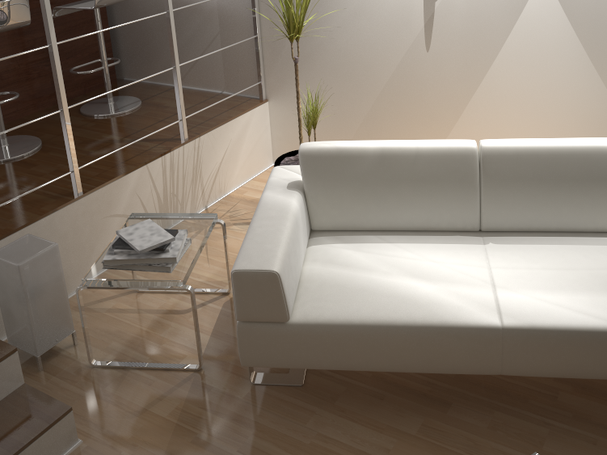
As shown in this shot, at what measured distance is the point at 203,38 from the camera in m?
4.50

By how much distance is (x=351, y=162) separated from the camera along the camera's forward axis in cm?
289

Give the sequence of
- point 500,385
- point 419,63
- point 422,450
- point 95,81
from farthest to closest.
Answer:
1. point 95,81
2. point 419,63
3. point 500,385
4. point 422,450

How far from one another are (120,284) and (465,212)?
1.37 metres

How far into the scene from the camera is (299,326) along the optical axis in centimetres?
249

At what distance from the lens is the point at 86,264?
11.3 ft

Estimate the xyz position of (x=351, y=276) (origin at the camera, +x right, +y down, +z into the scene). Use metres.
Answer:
(0.18, 0.18, 2.67)

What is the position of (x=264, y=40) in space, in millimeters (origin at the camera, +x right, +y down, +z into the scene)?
(-240, -1149, 4251)

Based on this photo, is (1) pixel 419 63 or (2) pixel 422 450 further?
(1) pixel 419 63

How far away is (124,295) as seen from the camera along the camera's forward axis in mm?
3392

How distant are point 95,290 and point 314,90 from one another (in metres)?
1.72

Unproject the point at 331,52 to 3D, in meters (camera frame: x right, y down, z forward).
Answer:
(0.17, -1.02, 4.03)

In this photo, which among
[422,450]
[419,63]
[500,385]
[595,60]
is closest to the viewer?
[422,450]

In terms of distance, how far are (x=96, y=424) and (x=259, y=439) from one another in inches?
23.5

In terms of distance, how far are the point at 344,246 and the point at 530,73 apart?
56.0 inches

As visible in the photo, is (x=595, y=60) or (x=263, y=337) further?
(x=595, y=60)

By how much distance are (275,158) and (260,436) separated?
234 centimetres

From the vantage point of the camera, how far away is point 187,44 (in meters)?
4.60

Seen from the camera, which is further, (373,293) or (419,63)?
(419,63)

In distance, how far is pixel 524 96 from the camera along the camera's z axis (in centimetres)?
355

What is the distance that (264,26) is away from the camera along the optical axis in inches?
166

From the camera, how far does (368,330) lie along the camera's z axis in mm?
2458

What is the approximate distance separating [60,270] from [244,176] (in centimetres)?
169
